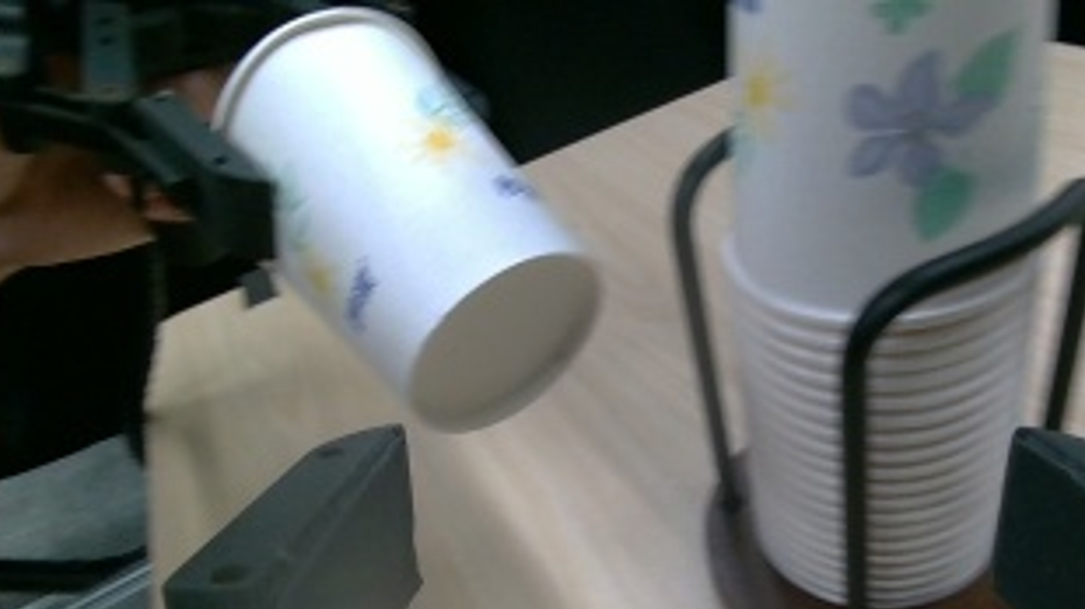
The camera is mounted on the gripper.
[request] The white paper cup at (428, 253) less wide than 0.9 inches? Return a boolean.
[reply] false
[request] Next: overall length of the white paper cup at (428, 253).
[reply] 3.9 inches
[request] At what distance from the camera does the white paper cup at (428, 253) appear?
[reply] 6.1 inches
